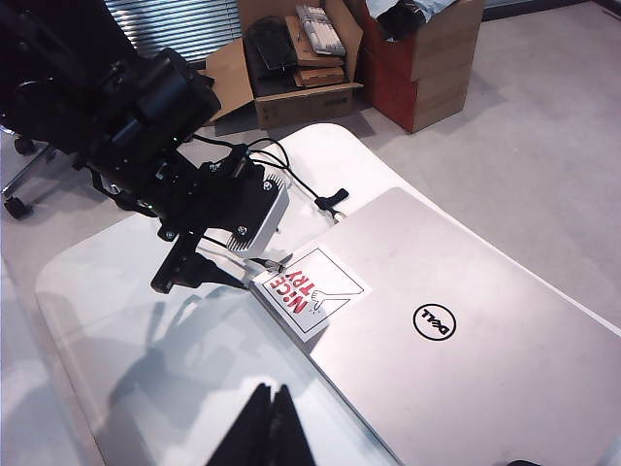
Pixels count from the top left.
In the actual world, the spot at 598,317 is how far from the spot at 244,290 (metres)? The distance is about 0.355 metres.
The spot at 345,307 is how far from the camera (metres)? Maybe 0.444 metres.
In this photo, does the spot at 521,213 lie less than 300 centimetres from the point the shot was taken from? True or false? True
